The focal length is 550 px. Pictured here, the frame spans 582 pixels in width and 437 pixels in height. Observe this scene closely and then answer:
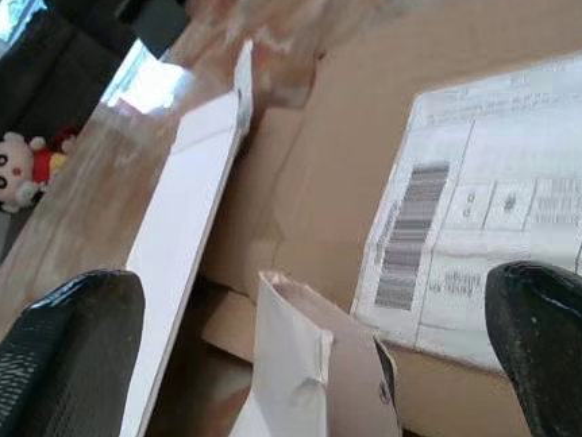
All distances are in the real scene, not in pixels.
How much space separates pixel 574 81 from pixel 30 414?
0.160 metres

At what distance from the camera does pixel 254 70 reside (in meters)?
0.385

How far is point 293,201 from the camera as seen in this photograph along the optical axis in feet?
0.796

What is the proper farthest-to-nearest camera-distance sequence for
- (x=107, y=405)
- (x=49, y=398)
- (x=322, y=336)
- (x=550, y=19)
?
1. (x=550, y=19)
2. (x=322, y=336)
3. (x=107, y=405)
4. (x=49, y=398)

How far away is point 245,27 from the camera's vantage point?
1.475 ft

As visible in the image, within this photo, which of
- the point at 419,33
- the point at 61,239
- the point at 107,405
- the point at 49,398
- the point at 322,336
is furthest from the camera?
the point at 61,239

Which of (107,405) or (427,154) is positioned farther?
(427,154)

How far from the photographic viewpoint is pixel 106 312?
0.271 feet

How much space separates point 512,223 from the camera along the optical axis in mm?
152

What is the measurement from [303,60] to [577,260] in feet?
0.766

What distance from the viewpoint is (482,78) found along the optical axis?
187 millimetres

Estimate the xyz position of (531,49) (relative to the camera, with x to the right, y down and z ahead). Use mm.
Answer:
(76, -54, 178)

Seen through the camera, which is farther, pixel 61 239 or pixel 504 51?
pixel 61 239

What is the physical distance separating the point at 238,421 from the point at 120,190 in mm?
343

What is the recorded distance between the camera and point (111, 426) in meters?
0.082

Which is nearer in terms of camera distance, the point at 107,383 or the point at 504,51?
the point at 107,383

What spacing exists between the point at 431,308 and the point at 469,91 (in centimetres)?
7.8

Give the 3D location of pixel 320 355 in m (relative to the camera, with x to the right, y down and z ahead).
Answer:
(0.007, 0.031, 0.121)

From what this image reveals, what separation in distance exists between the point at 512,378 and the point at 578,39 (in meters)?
0.116

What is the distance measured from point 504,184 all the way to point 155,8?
0.559 m

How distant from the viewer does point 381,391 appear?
0.128m

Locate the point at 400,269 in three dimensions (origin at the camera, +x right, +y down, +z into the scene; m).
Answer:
(0.035, 0.016, 0.176)

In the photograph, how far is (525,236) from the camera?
0.483 ft
